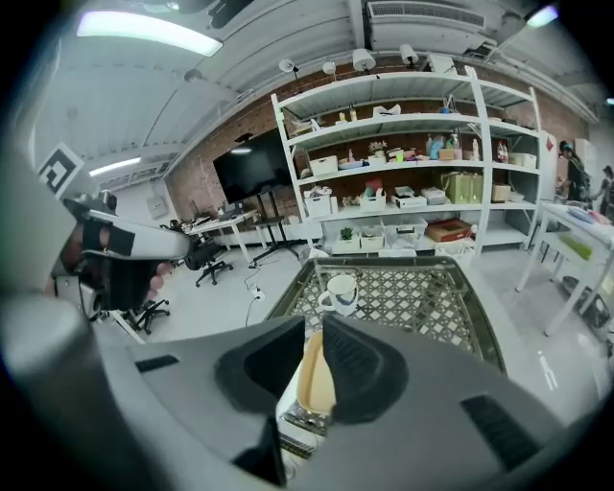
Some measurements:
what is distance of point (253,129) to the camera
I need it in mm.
1834

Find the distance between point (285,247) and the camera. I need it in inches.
95.1

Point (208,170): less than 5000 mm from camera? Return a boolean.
true

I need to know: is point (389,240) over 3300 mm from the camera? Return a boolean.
false

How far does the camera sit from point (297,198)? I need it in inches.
59.2

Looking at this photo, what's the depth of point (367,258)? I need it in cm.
56.1

